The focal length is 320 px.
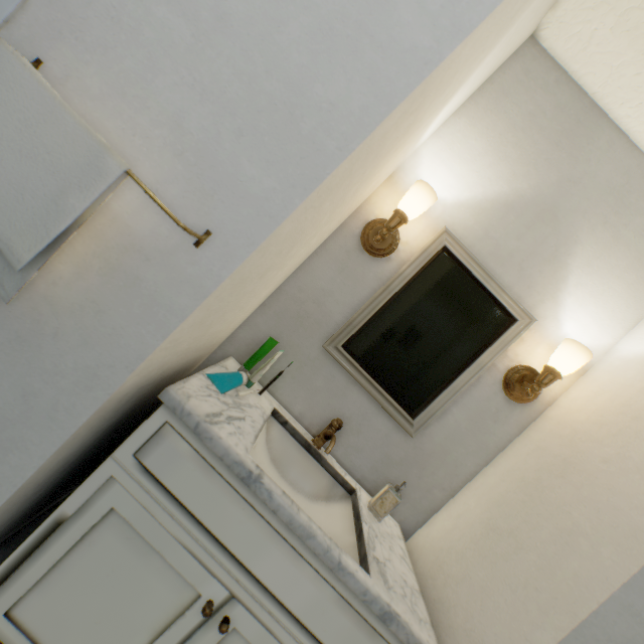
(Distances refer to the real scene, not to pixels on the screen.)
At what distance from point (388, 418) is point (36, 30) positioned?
4.70 feet

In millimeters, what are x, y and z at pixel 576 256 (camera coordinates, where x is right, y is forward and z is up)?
(969, 1228, 251)

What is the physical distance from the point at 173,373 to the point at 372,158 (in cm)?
86

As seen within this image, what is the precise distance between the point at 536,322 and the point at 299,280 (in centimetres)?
93

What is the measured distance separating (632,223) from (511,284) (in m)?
0.50

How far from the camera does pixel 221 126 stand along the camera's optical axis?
2.22 feet

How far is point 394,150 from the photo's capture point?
0.96 metres

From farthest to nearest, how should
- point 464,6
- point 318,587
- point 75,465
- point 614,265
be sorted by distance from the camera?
point 614,265
point 75,465
point 318,587
point 464,6

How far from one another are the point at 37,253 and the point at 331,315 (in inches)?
34.3

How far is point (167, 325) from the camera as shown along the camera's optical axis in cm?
69

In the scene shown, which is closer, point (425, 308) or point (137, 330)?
point (137, 330)

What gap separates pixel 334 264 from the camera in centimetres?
124

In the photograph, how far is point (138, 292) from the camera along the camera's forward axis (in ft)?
2.27

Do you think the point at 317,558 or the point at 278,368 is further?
the point at 278,368

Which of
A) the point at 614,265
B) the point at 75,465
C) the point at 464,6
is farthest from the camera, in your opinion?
the point at 614,265

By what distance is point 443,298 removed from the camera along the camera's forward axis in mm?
1237

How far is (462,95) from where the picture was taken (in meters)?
1.09

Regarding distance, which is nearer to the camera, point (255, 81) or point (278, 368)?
point (255, 81)

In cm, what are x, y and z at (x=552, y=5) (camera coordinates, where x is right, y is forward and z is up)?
(78, 108, 107)

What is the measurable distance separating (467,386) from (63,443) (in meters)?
1.26

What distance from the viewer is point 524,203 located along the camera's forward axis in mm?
1224

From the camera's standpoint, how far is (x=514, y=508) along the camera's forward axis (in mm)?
1027

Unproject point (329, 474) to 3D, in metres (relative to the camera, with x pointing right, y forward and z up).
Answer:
(0.03, 1.20, -0.57)
